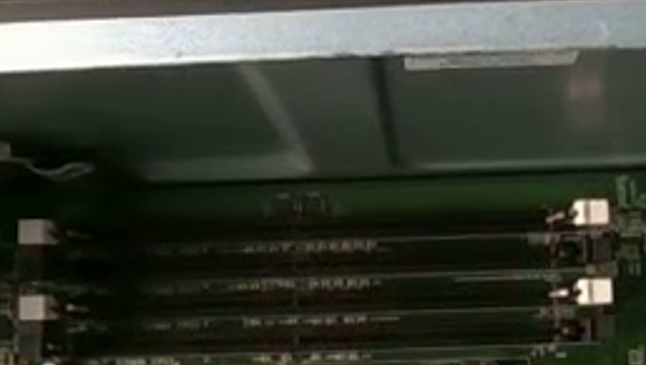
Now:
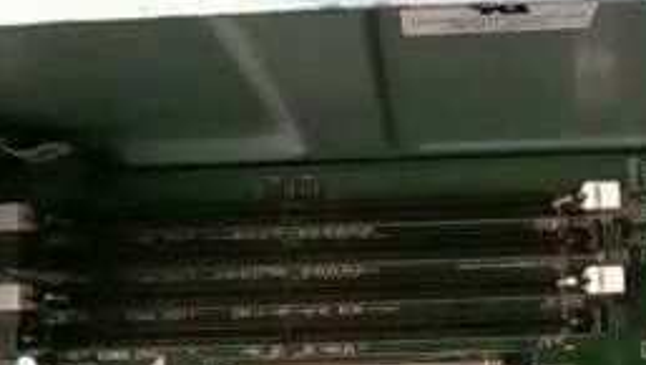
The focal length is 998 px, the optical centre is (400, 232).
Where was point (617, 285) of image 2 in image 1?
[605, 297]
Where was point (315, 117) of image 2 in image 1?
[323, 140]
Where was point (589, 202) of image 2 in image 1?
[579, 218]
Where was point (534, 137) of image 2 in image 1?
[527, 157]
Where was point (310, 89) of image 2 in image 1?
[319, 116]
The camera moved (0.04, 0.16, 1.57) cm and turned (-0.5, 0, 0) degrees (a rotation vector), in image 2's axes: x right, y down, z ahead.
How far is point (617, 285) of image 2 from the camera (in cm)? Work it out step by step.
Match in image 1: (605, 297)
Lens distortion: small
With the camera's turn undone = (605, 297) rotated by (0.5, 0, 0) degrees = (605, 288)
Parallax in x = 605 - 617 = -12 px
Pixels from centre = 605 - 400 = 205 px
Depth = (focal length * move right - pixels from centre * move ahead) / parallax = (998 * 0.04 - 205 * 1.57) / (-12) = (39.92 - 321.85) / (-12) = -281.93 / (-12) = 23.5 cm
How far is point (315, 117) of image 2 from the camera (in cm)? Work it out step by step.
Match in image 1: (323, 140)
Lens distortion: small
With the camera's turn undone = (323, 140) rotated by (0.5, 0, 0) degrees = (323, 131)
Parallax in y = 131 - 117 = 14 px
Pixels from centre = 131 - 232 = -101 px
Depth = (focal length * move down - pixels from centre * move ahead) / parallax = (998 * 0.16 - (-101) * 1.57) / 14 = (159.68 - (-158.57)) / 14 = 318.25 / 14 = 22.7 cm
